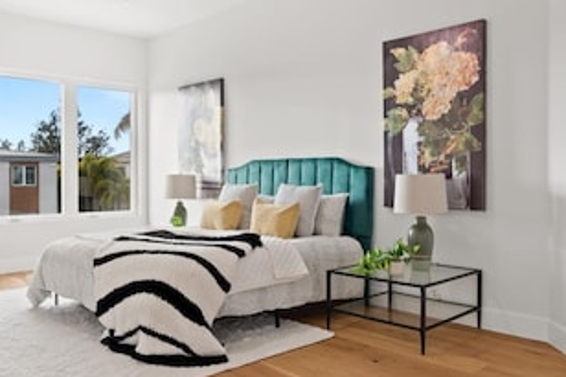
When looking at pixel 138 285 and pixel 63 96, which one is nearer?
pixel 138 285

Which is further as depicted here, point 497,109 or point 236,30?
point 236,30

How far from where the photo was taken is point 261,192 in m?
5.47

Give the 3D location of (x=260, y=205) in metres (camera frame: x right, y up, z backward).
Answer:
(-0.19, -0.14, -4.72)

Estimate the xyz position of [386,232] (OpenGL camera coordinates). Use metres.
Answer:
(0.87, -0.37, -4.50)

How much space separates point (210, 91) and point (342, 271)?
327cm

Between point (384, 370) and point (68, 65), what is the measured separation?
5.56 meters

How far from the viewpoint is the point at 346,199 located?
4.63 metres

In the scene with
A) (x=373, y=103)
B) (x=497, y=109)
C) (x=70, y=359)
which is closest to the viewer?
(x=70, y=359)

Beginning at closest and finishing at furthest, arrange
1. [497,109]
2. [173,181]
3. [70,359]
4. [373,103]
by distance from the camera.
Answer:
[70,359], [497,109], [373,103], [173,181]

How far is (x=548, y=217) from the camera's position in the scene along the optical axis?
11.6ft

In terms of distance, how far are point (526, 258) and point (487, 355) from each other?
77 centimetres

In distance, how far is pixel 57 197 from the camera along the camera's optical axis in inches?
270

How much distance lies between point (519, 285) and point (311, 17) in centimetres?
306

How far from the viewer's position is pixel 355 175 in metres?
4.64

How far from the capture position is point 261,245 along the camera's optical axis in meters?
3.79

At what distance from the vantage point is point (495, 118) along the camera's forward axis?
12.5ft

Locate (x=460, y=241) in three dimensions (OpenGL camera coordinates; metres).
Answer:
(1.33, -0.40, -4.01)

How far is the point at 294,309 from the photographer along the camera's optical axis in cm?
448

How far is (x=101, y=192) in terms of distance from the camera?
7.22m

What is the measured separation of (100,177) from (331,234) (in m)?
3.88

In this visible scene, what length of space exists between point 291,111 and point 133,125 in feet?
9.88

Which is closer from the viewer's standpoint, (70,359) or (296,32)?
(70,359)
